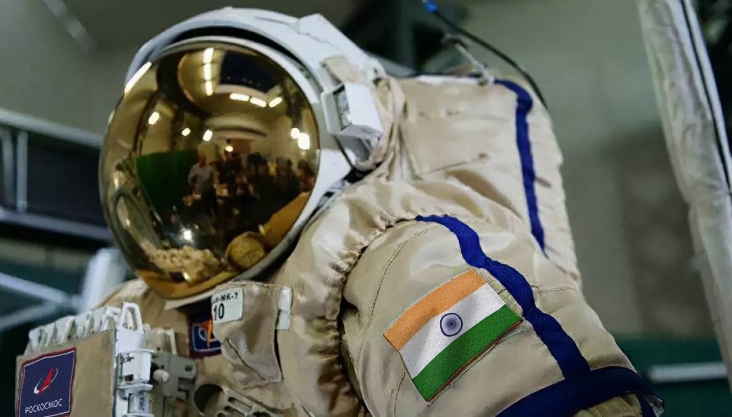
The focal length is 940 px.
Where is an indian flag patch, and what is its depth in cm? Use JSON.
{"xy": [449, 331], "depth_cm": 101.0}
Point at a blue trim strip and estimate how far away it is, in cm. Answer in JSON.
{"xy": [522, 297], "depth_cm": 101.9}
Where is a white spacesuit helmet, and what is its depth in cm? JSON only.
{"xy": [231, 144], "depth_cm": 138.0}
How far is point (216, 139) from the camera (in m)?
1.386
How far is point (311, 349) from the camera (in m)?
1.217
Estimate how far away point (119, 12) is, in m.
1.723
